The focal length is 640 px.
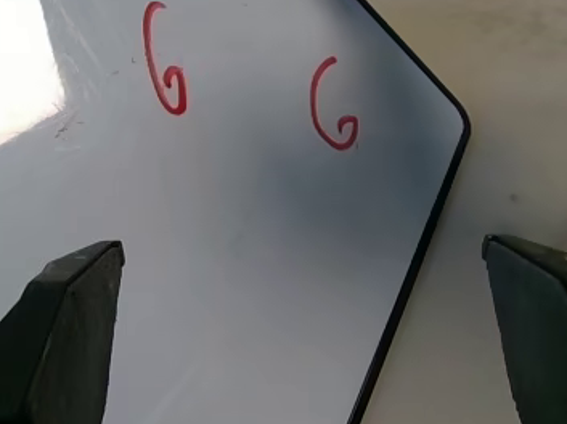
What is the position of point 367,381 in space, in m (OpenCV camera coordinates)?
(0.030, 0.061, 0.228)

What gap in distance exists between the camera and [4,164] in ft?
0.581

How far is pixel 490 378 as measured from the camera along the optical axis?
229 millimetres

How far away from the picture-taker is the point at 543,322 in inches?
3.85

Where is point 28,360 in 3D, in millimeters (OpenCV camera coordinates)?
(-33, 19, 80)

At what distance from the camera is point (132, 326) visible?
182 mm

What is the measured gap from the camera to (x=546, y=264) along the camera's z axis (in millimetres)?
100

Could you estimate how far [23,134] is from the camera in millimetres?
184

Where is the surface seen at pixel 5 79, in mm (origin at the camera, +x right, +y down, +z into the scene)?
(-83, -40, 187)

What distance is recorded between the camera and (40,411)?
0.253 feet

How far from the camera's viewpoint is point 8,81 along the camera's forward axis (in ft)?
0.615

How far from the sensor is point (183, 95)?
0.226 metres
